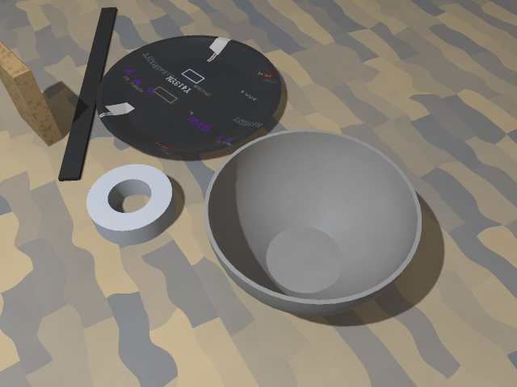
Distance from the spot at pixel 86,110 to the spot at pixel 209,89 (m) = 0.115
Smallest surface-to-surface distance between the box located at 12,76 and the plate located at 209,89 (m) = 0.035
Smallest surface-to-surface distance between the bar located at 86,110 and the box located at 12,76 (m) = 0.006
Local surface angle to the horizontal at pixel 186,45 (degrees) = 29
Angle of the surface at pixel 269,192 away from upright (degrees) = 36
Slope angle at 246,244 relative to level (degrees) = 48
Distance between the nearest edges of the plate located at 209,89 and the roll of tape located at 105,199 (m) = 0.018
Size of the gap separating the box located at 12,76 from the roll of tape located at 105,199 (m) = 0.078
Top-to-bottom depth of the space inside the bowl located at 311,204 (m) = 0.063
